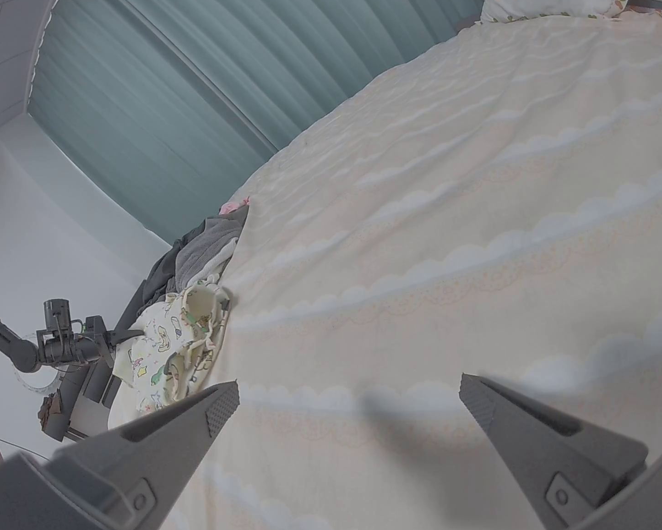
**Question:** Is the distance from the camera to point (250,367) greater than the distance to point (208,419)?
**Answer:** yes

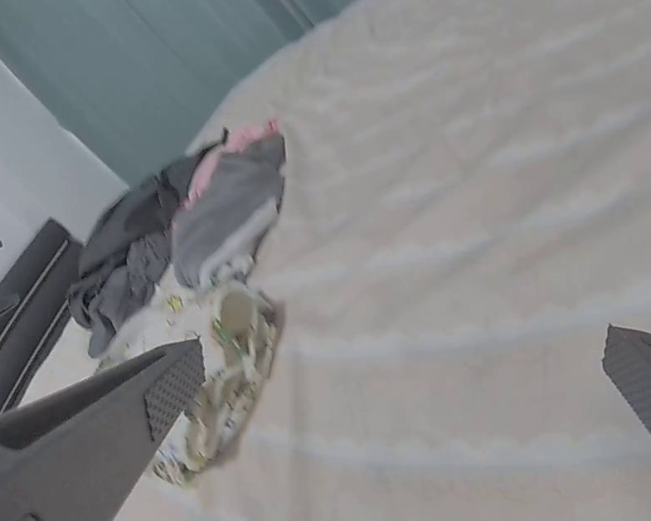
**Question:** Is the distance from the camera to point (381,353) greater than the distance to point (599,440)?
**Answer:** yes

